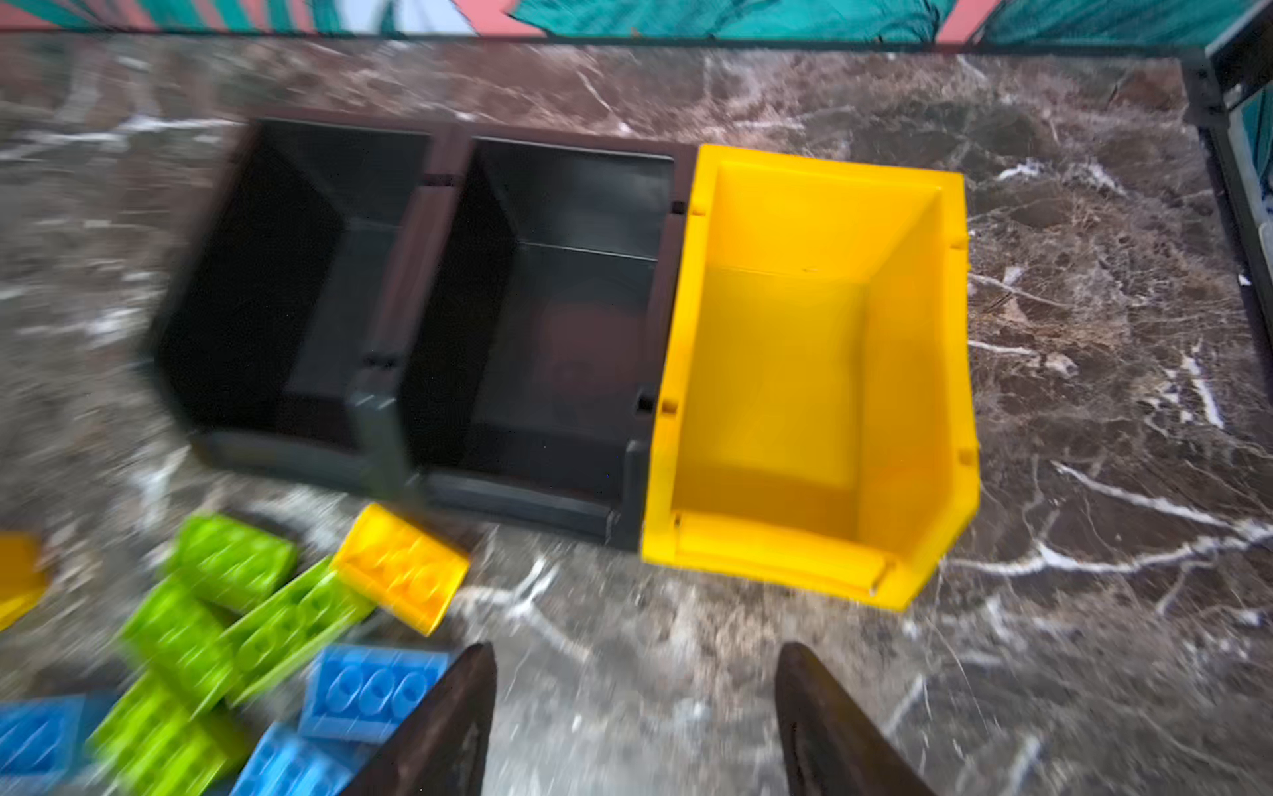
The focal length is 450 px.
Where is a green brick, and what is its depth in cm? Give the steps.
Pixel: (296, 621)
Endpoints: (264, 602), (309, 661)
Apparent size = √((309 - 264)² + (661 - 602)²) = 74 px
True size ≈ 3.8 cm
Depth = focal length · true size / apparent size = 450 · 3.8 / 74 = 23.1 cm
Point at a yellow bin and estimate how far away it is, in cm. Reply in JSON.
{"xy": [923, 345], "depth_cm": 19.6}
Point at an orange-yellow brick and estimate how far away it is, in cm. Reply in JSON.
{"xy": [403, 564], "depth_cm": 23.0}
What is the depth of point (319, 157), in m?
0.25
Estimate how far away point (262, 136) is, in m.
0.23
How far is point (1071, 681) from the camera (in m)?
0.21
